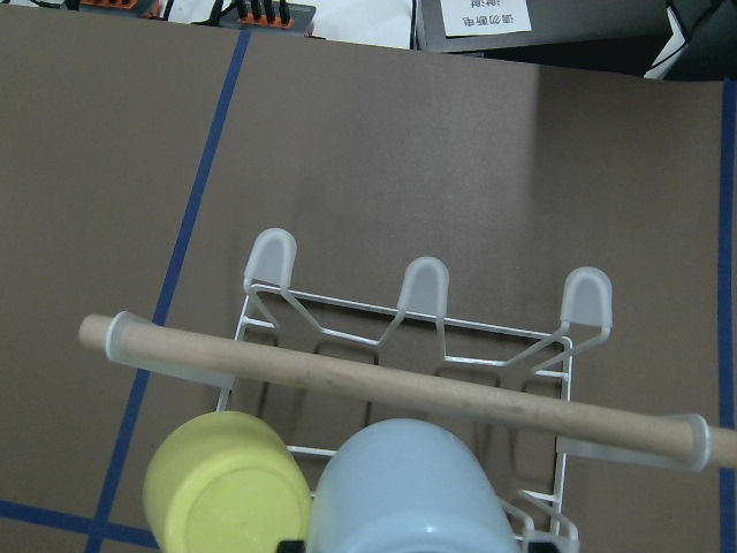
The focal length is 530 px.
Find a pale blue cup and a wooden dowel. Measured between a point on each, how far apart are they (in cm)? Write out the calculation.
Pale blue cup: pixel (405, 489), depth ~ 15.1 cm
Wooden dowel: pixel (349, 379), depth ~ 19.6 cm
Gap across the image ~ 2.8 cm
Depth gap = 19.6 - 15.1 = 4.5 cm
Distance = sqrt(gap across the image**2 + depth gap**2) = sqrt(2.8**2 + 4.5**2) = 5.3 cm
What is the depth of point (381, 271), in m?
0.393
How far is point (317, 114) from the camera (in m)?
0.433
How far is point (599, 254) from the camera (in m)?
0.392
